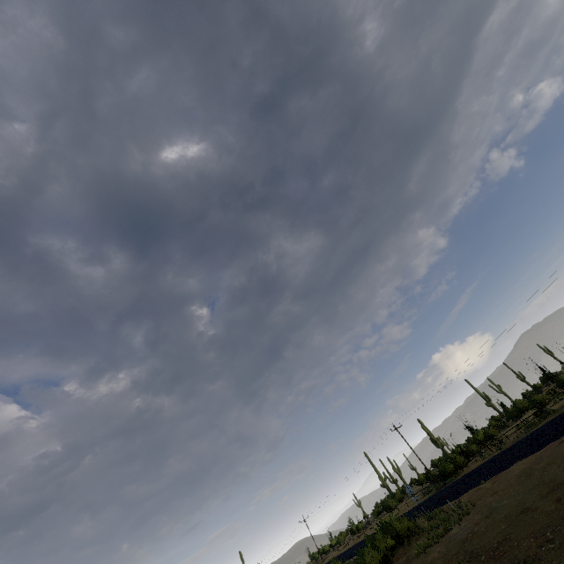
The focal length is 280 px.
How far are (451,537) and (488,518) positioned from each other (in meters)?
2.82

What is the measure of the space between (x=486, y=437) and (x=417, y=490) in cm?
2646

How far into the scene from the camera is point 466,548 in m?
13.2

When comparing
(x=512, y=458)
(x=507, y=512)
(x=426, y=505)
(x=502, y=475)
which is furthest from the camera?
(x=426, y=505)

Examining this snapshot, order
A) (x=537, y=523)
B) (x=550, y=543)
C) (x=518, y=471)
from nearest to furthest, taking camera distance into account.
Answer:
(x=550, y=543)
(x=537, y=523)
(x=518, y=471)

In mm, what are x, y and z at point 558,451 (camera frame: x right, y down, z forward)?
(15162, 9310, 15477)

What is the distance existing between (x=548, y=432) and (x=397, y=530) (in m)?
13.0

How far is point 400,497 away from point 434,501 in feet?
107

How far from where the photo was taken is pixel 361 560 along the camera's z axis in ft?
63.4

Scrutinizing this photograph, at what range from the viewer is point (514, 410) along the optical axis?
40.2 m

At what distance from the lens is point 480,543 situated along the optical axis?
12578 mm

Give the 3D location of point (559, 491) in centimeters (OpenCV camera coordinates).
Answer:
(1136, 858, 1155)

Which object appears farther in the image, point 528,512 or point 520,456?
point 520,456

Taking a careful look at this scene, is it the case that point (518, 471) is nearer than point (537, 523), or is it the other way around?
point (537, 523)

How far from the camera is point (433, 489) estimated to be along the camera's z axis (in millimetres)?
38281

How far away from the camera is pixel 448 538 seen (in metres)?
15.9

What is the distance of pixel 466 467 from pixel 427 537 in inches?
820

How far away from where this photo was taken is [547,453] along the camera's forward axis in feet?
53.9

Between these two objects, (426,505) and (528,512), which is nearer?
(528,512)

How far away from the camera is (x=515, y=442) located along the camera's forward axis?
25797 millimetres

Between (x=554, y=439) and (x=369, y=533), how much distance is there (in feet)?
139

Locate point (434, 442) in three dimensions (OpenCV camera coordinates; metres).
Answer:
(28.97, 30.48, 53.44)

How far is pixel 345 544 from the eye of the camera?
61.5 meters
